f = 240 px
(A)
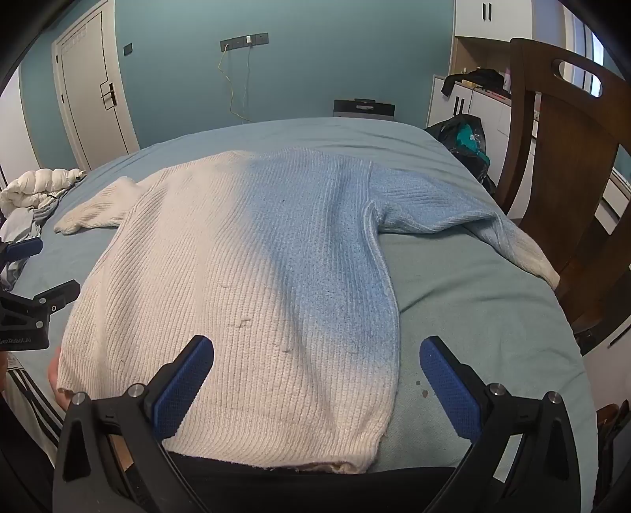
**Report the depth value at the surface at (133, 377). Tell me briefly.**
Roughly 17.6 centimeters from the viewpoint.

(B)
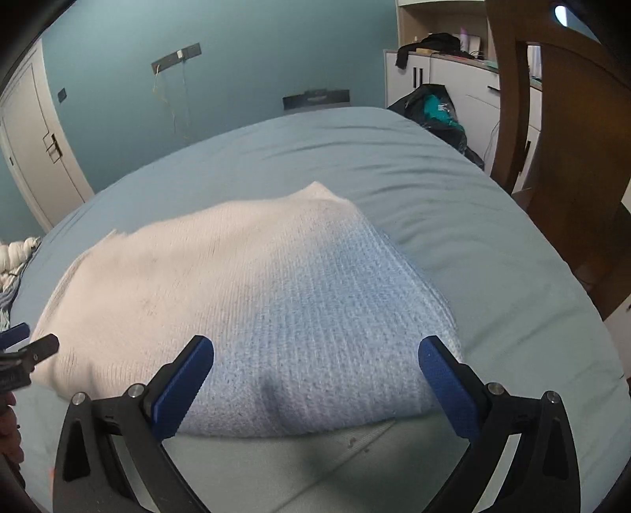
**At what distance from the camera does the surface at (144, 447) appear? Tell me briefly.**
Depth: 3.9 centimeters.

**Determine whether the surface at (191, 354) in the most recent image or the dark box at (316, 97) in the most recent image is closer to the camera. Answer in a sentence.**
The surface at (191, 354) in the most recent image is nearer.

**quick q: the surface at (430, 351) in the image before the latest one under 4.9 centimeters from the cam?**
no

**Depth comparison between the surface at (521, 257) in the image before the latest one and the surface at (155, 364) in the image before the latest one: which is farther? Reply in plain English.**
the surface at (521, 257) in the image before the latest one

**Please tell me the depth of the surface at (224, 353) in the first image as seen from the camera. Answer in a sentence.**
I'd estimate 19.4 centimeters.

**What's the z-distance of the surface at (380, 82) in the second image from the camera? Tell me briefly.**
Roughly 137.8 centimeters.

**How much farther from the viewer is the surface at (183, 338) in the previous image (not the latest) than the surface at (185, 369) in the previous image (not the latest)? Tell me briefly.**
12.5 centimeters, approximately.

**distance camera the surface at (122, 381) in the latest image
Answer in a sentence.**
The camera is 14.9 centimeters from the surface at (122, 381) in the latest image.

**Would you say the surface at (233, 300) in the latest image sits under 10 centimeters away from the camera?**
no

